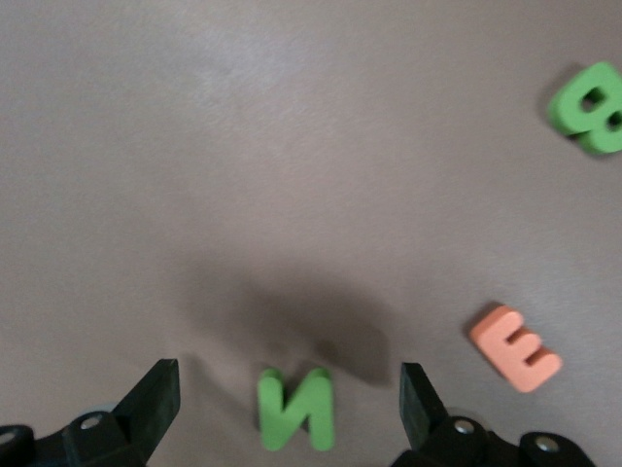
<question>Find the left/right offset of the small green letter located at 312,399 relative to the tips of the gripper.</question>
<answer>0.010 meters right.</answer>
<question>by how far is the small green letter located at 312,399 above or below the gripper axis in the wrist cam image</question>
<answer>0.003 meters down.</answer>
